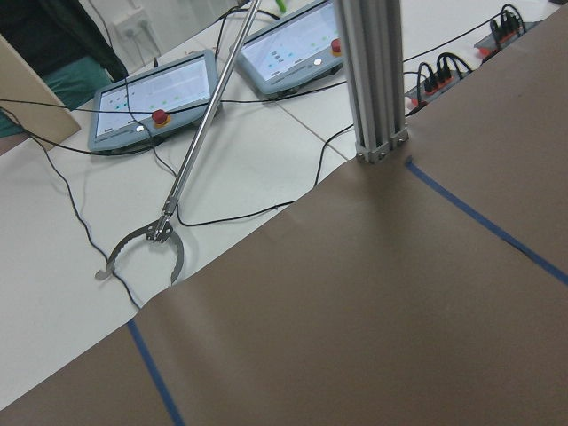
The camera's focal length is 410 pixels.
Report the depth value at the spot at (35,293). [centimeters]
71.8 cm
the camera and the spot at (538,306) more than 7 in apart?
yes
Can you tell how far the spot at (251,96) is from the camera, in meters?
0.880 m
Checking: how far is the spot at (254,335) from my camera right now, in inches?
17.8 in
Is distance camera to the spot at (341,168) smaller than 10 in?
no
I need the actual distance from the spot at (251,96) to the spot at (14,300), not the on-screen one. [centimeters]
59.2 cm
